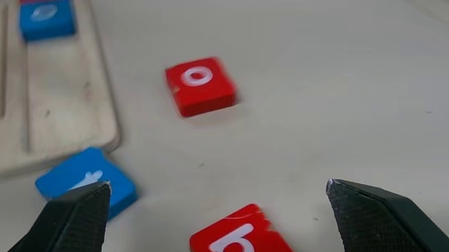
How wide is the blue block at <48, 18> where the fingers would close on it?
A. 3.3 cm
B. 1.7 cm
A
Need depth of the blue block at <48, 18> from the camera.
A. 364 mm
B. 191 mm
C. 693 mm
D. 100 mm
B
